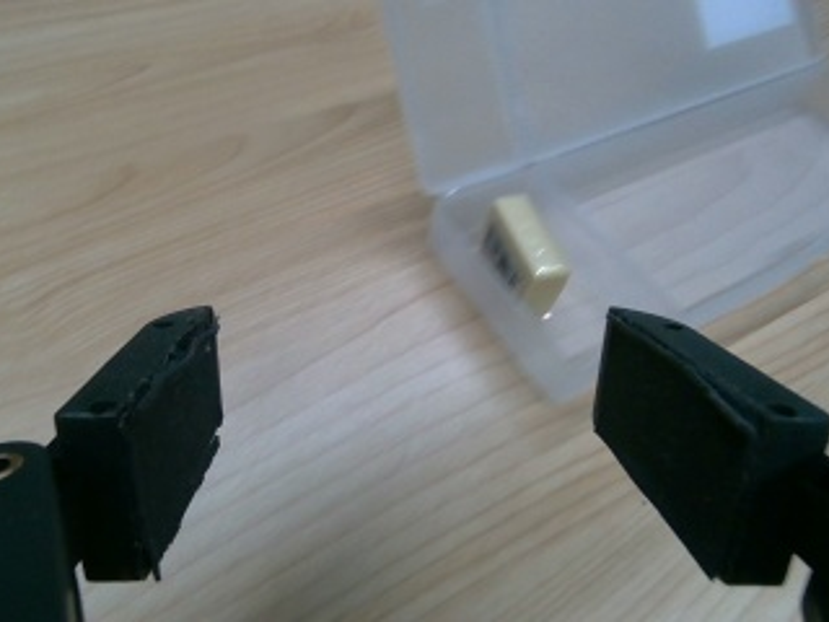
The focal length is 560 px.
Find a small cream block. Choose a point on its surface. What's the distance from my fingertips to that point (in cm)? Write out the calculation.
Where the fingertips would meet: pixel (400, 348), depth ≈ 11.4 cm
Small cream block: pixel (524, 255), depth ≈ 17.0 cm
Ahead = object depth − fingertip depth = 17.0 − 11.4 = 5.6 cm
Right of the fingertips ≈ 4.2 cm
Down from the fingertips ≈ -2.4 cm
Straight-line distance = √(ahead² + right² + down²) = √(5.6² + 4.2² + (-2.4)²) = 7.4 cm
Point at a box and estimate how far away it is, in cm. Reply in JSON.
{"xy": [698, 149], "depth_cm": 23.9}
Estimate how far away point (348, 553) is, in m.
0.14
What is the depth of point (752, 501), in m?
0.07
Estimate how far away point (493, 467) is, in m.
0.15
